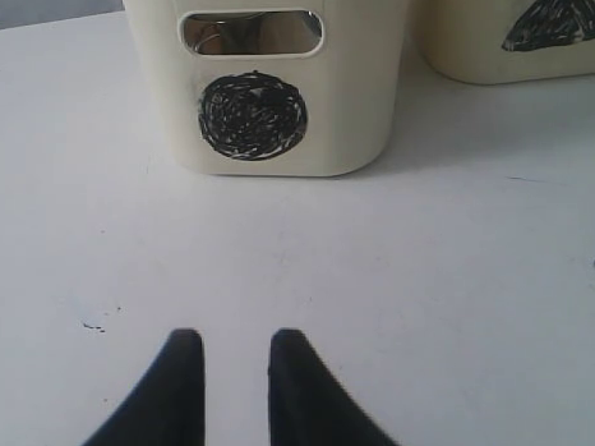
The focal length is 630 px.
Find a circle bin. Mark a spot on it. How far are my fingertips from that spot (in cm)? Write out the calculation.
Where the fingertips would meet: at (236, 374), depth ≈ 12.0 cm
Circle bin: at (268, 113), depth ≈ 39.5 cm
Forward = object depth - fingertip depth = 39.5 - 12.0 = 27.5 cm
Right of the fingertips ≈ 2.4 cm
Down from the fingertips ≈ -9.1 cm
Total distance = √(forward² + right² + down²) = √(27.5² + 2.4² + (-9.1)²) = 29.1 cm
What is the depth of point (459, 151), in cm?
45.0
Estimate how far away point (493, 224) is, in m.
0.386
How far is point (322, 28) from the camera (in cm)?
34.4
